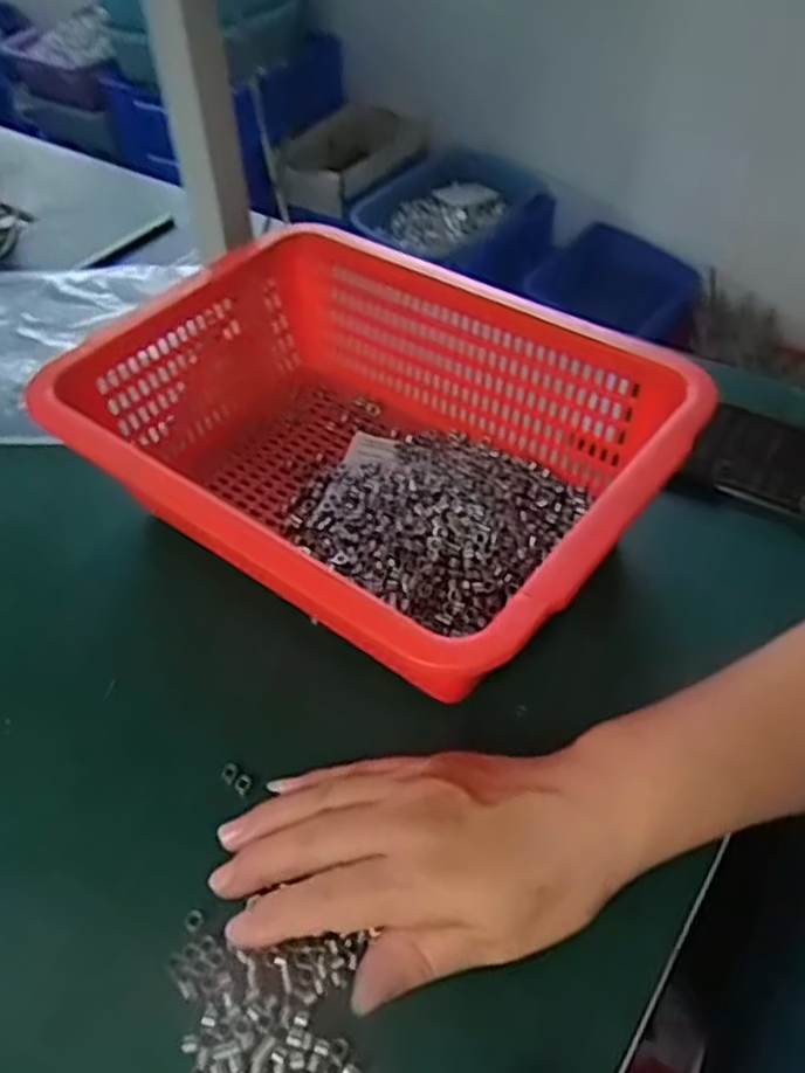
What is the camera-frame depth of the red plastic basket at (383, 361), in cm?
47.4
